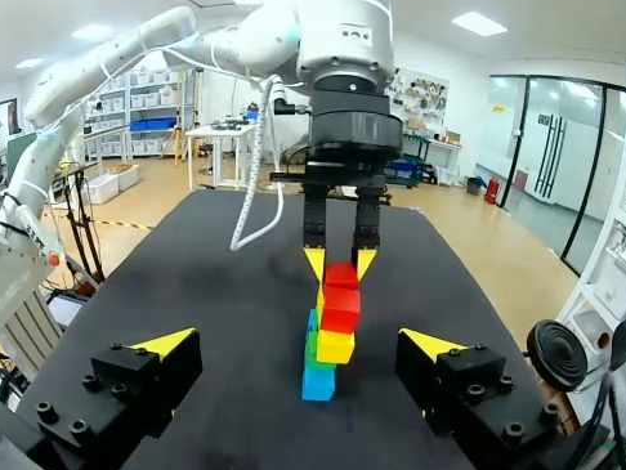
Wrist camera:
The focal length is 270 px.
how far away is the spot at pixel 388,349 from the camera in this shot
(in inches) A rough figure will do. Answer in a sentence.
Measured from the camera, the spot at pixel 388,349 is 13 inches away.
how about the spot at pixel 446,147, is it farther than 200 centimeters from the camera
Yes.
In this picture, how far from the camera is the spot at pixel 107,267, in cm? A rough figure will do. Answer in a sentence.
The distance between the lens and the spot at pixel 107,267 is 149 centimeters.
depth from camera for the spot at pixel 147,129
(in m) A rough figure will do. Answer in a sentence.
The camera sees the spot at pixel 147,129 at a depth of 3.79 meters.
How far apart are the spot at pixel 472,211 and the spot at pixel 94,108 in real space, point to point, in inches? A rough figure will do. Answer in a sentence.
The real-world distance between the spot at pixel 472,211 and the spot at pixel 94,108 is approximately 207 inches.
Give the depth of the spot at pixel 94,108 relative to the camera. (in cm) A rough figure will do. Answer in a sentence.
From the viewpoint of this photo, the spot at pixel 94,108 is 241 centimeters away.
